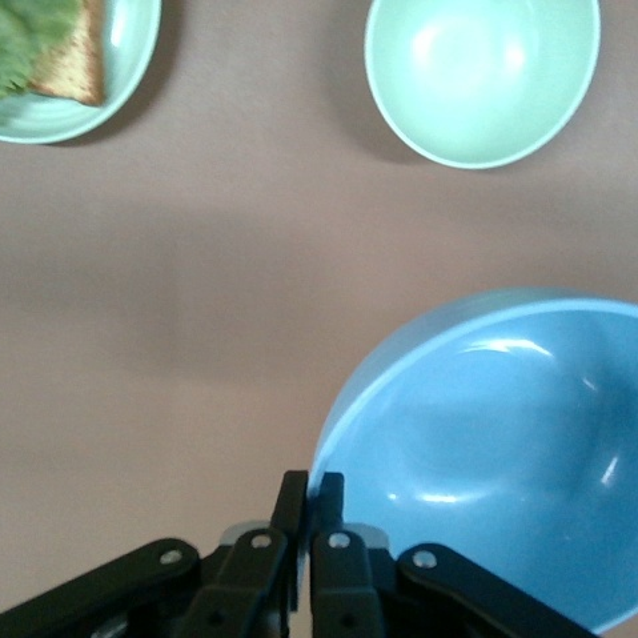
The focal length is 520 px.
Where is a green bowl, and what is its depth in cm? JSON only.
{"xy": [478, 80], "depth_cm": 34.3}
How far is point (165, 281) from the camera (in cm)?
40.5
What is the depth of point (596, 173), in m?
0.374
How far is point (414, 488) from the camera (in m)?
0.203
